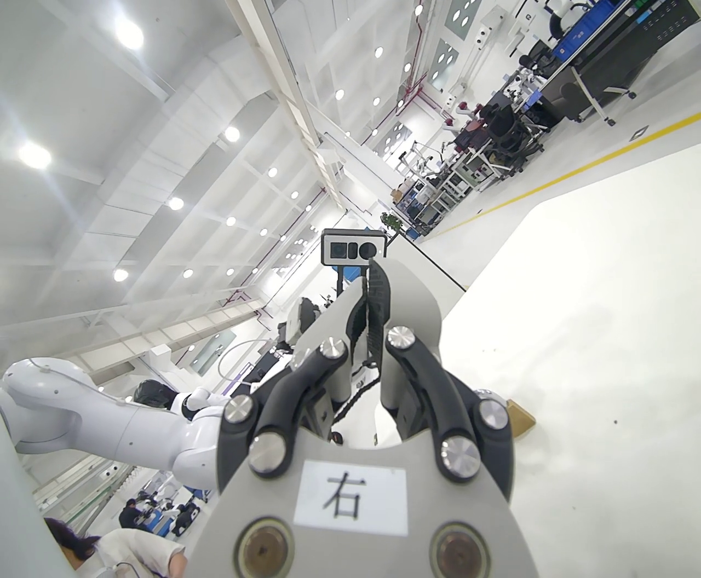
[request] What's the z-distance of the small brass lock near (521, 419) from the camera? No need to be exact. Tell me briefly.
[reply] About 24 centimetres from the camera.
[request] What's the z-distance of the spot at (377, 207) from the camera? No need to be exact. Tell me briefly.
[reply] About 614 centimetres from the camera.
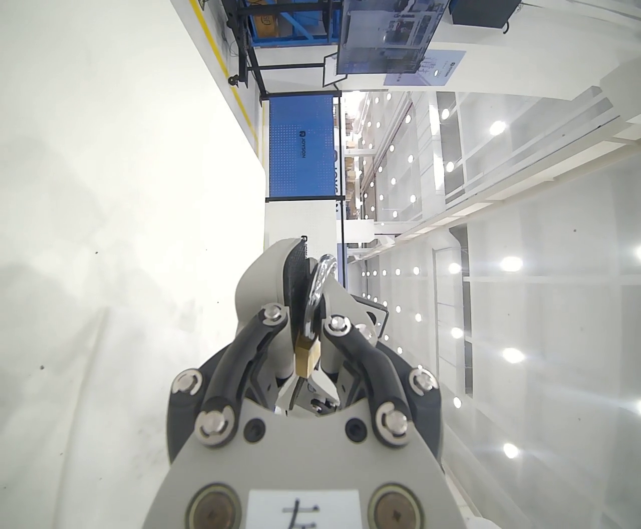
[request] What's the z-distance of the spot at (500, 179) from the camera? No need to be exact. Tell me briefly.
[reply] About 603 centimetres from the camera.
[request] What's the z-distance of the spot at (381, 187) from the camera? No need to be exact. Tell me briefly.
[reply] About 908 centimetres from the camera.
